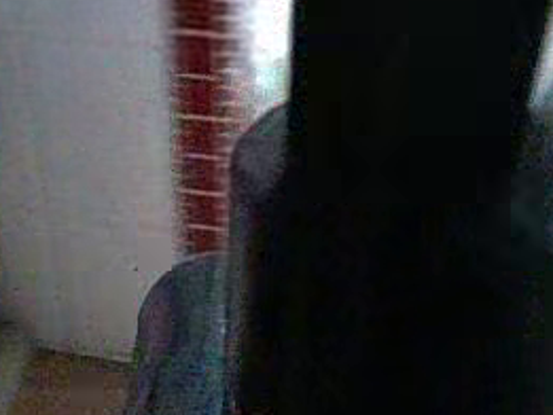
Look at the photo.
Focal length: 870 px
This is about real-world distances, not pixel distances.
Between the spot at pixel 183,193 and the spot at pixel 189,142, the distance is 6.7 centimetres.
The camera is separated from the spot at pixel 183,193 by 98.8 centimetres.
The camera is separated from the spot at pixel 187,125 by 94.0 centimetres.
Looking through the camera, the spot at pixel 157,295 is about 8.3 centimetres away.
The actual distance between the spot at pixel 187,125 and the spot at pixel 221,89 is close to 5.8 centimetres.
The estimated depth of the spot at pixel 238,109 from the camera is 93.0 centimetres.
